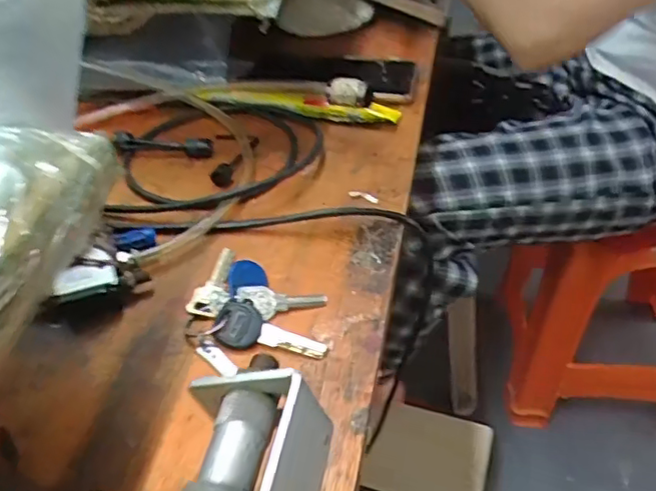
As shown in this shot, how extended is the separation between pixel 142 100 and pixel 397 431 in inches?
23.14

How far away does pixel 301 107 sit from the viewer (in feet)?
1.85

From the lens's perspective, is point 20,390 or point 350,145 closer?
point 20,390

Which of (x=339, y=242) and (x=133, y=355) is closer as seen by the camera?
(x=133, y=355)

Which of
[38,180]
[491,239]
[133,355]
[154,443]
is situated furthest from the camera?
[491,239]

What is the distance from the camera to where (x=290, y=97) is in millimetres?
565

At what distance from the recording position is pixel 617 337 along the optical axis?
50.34 inches

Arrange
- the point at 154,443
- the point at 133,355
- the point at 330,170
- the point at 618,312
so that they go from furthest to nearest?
the point at 618,312
the point at 330,170
the point at 133,355
the point at 154,443

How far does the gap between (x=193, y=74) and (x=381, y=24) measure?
24.1 cm

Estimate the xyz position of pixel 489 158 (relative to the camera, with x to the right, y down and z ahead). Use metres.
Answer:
(0.167, -0.090, 0.636)

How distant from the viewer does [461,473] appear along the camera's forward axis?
87.5cm

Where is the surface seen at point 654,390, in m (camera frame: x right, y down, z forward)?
(0.549, 0.244, 1.035)

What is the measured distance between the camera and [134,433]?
1.071ft

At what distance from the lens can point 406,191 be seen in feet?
1.56

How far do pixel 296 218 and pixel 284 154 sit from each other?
0.09 m

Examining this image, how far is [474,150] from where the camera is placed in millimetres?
644

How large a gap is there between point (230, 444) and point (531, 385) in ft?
3.12

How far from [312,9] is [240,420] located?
0.56 metres

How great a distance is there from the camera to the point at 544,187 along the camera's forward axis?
2.107 feet

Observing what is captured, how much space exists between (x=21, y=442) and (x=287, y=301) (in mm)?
164

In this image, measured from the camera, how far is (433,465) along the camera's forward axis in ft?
2.89

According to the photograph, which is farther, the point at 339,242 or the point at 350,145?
the point at 350,145

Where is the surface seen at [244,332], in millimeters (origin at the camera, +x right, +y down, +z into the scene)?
(-49, 52, 365)
